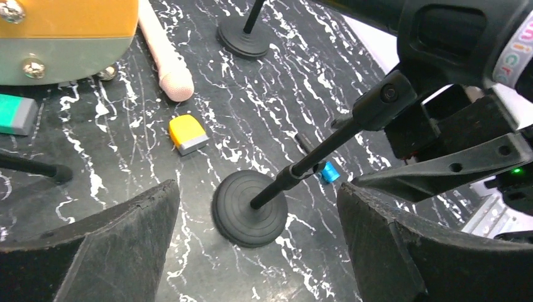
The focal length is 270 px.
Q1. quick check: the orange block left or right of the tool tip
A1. Left.

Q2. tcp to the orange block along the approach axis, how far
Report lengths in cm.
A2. 18.9cm.

